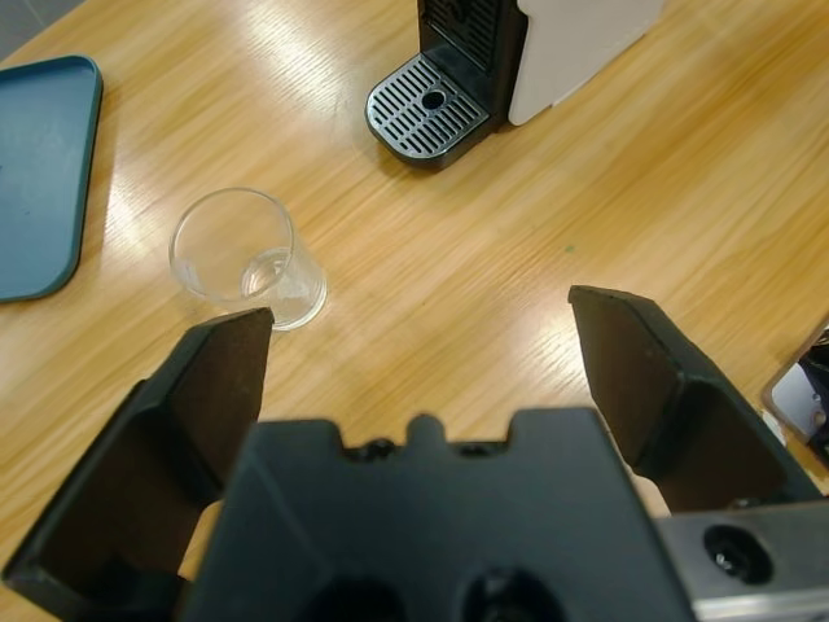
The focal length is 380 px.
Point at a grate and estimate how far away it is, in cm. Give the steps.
Location: (419, 109)
Edges: (388, 145), (452, 82)
Apparent size = √((452 - 388)² + (145 - 82)²) = 90 px
Physical size ≈ 7.5 cm
Distance from the camera = focal length × physical size / apparent size = 380 × 7.5 / 90 = 31.7 cm
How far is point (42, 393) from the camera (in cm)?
29.1
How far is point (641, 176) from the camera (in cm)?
31.3
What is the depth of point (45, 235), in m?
0.32
